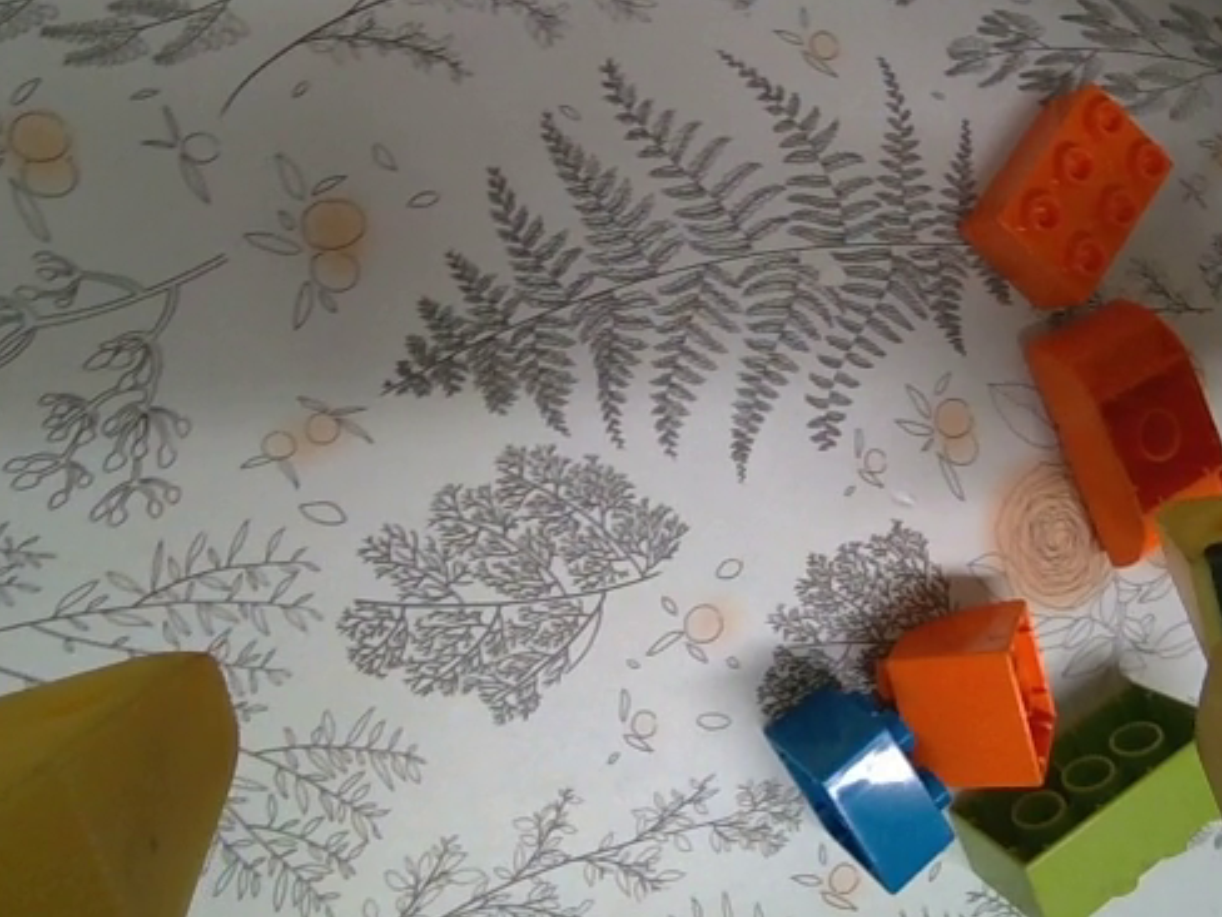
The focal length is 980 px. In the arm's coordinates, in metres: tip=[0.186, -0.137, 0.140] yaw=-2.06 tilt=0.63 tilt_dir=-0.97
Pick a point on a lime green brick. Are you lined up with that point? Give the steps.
Lime green brick: pixel (1098, 855)
Going straight down, the gripper lands at: (524, 544)
Error right in the image ~ 0.125 m
Error up in the image ~ -0.073 m
Image right, in the arm's axes = (cos(yaw), sin(yaw)) = (cos(-2.06), sin(-2.06)) = (-0.470, -0.883)
Image up, in the arm's axes = (-sin(yaw), cos(yaw)) = (0.883, -0.470)
Move = error right * image right + error up * image up = 0.125 * (-0.470, -0.883) + (-0.073) * (0.883, -0.470) = (-0.123, -0.076) m
New position = tip + move = (0.186, -0.137) + (-0.123, -0.076) = (0.063, -0.213) m
Length of the move = sqrt((-0.123)**2 + (-0.076)**2) = 0.145 m
Lined up (within 0.02 m)? 0.145 >= 0.02, so no
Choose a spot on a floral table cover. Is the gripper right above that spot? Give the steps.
Floral table cover: pixel (441, 306)
Going straight down, the gripper lands at: (524, 544)
Error right in the image ~ -0.017 m
Error up in the image ~ 0.052 m
Image right, in the arm's axes = (cos(yaw), sin(yaw)) = (cos(-2.06), sin(-2.06)) = (-0.470, -0.883)
Image up, in the arm's axes = (-sin(yaw), cos(yaw)) = (0.883, -0.470)
Move = error right * image right + error up * image up = -0.017 * (-0.470, -0.883) + 0.052 * (0.883, -0.470) = (0.054, -0.009) m
New position = tip + move = (0.186, -0.137) + (0.054, -0.009) = (0.240, -0.146) m
Length of the move = sqrt(0.054**2 + (-0.009)**2) = 0.055 m
Lined up (within 0.02 m)? 0.055 >= 0.02, so no
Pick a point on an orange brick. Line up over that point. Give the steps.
Orange brick: pixel (1052, 219)
Going straight down, the gripper lands at: (524, 544)
Error right in the image ~ 0.124 m
Error up in the image ~ 0.074 m
Image right, in the arm's axes = (cos(yaw), sin(yaw)) = (cos(-2.06), sin(-2.06)) = (-0.470, -0.883)
Image up, in the arm's axes = (-sin(yaw), cos(yaw)) = (0.883, -0.470)
Move = error right * image right + error up * image up = 0.124 * (-0.470, -0.883) + 0.074 * (0.883, -0.470) = (0.007, -0.144) m
New position = tip + move = (0.186, -0.137) + (0.007, -0.144) = (0.193, -0.281) m
Length of the move = sqrt(0.007**2 + (-0.144)**2) = 0.144 m
Already lined up (within 0.02 m)? 0.144 >= 0.02, so no
